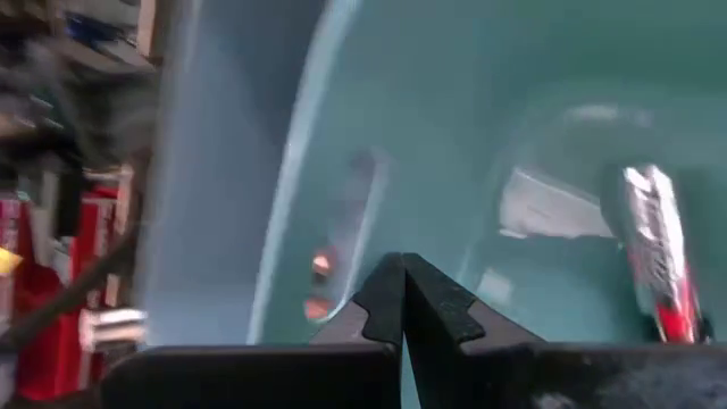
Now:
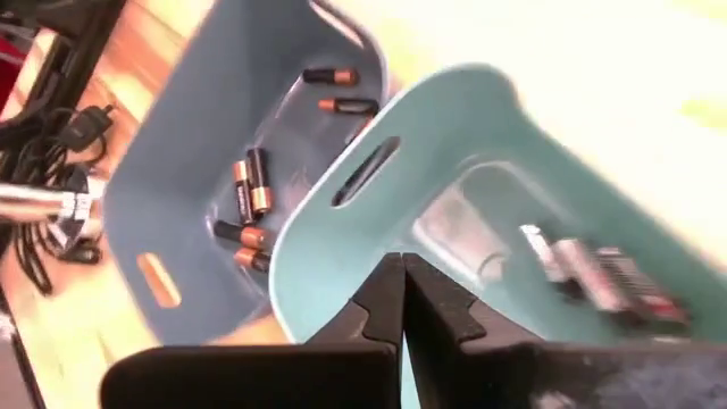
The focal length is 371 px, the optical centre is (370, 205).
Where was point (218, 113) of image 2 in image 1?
[241, 161]
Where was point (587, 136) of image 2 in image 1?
out of view
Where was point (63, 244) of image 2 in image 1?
hidden
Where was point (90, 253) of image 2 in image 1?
hidden
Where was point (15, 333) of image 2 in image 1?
out of view
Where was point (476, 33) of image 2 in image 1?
out of view
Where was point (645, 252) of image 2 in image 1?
out of view
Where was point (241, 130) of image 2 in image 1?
[275, 174]
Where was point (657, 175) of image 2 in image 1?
out of view
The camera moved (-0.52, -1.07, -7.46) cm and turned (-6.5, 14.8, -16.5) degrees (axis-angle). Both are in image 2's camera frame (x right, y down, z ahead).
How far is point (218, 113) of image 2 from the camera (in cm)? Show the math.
Same point in image 1: (241, 161)
Lens distortion: small
With the camera's turn undone = (241, 161) rotated by (6.5, -14.8, 16.5) degrees = (144, 53)
Shift in x = 144 - 218 = -74 px
Pixels from centre = 144 - 370 = -226 px
Depth = (focal length × move right - pixels from centre × move ahead) / shift = (371 × (-0.52) - (-226) × (-7.46)) / (-74) = (-192.92 - 1685.96) / (-74) = -1878.88 / (-74) = 25.4 cm
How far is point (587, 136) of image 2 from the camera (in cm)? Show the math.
Same point in image 1: out of view, so can't triangulate
Depth ≈ 19.0 cm
